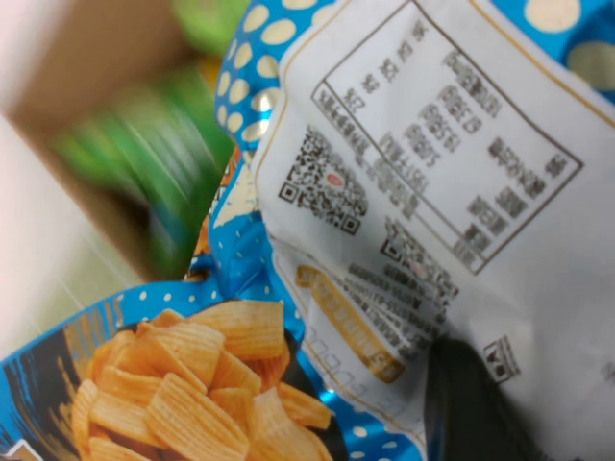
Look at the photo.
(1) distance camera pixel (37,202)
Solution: The depth is 17.4 inches.
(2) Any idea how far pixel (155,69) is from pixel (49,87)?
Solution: Close to 2.6 inches.
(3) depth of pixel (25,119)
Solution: Looks like 14.1 inches.
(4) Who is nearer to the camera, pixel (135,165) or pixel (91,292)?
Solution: I'd say pixel (135,165).
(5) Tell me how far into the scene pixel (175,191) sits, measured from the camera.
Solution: Its depth is about 13.1 inches.
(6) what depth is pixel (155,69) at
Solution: Maybe 15.1 inches.
